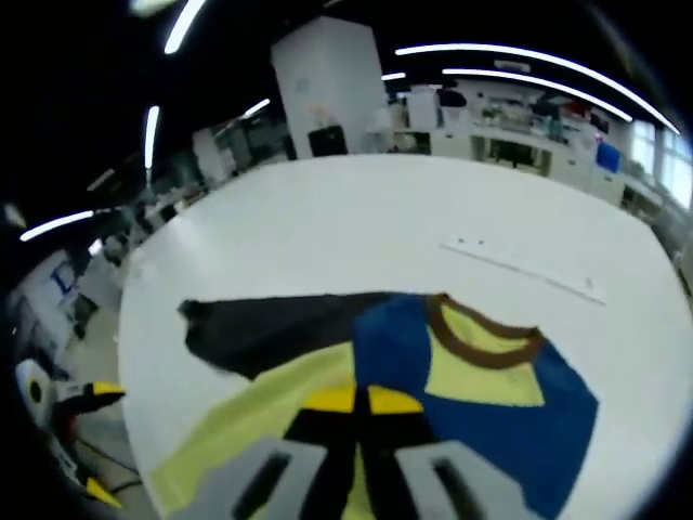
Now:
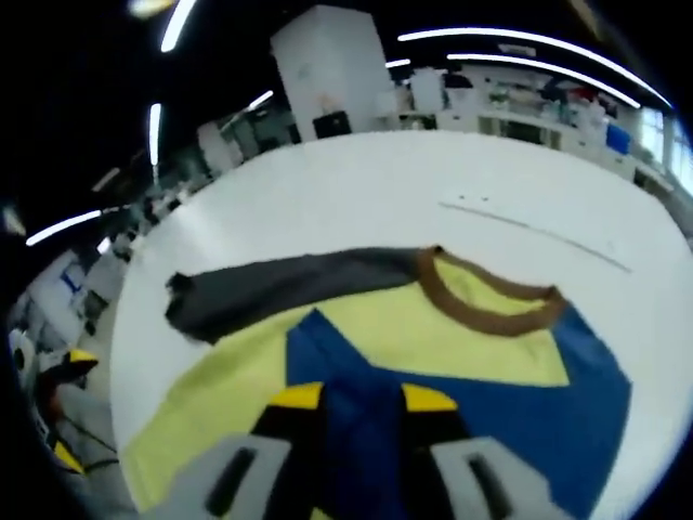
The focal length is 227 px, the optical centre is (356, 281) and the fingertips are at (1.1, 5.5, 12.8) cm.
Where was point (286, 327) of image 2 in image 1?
[316, 363]
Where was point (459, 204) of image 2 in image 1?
[458, 247]
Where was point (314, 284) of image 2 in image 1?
[337, 322]
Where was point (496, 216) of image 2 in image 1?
[491, 260]
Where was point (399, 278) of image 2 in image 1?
[411, 321]
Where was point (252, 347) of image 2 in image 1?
[287, 382]
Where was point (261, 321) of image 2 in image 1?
[293, 358]
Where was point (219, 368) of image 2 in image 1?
[256, 401]
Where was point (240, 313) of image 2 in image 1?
[269, 348]
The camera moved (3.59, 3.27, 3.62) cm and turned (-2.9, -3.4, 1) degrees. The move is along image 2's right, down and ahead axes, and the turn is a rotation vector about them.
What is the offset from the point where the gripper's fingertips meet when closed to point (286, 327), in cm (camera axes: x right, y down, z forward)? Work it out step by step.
Match in image 1: (316, 363)
Lens distortion: small
Corrected for the turn = (316, 363) rotated by (2.9, 3.4, -1) degrees = (332, 350)
Shift in x = 332 − 286 = 46 px
Pixels from centre = 332 − 356 = -24 px
Depth = (focal length × move right − pixels from centre × move ahead) ÷ shift = (227 × 3.59 − (-24) × 3.62) ÷ 46 = (814.93 − (-86.88)) ÷ 46 = 901.81 ÷ 46 = 19.6 cm
Right of the camera ≈ -6.3 cm
Down from the camera ≈ 4.2 cm
From the fingertips = (right, down, depth) − fingertips = (-6.3, 4.2, 19.6) − (1.1, 5.5, 12.8) = (-7.4, -1.3, 6.8) cm
Between the fingers? no
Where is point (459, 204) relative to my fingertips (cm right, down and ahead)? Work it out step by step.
Match in image 1: (458, 247)
Lens distortion: too large to triangulate
Depth by eye ≈ 27.9 cm
Right of the camera ≈ 14.4 cm
Down from the camera ≈ -10.7 cm
From the fingertips = (right, down, depth) − fingertips = (14.4, -10.7, 27.9) − (1.1, 5.5, 12.8) = (13.3, -16.2, 15.1) cm
Between the fingers? no
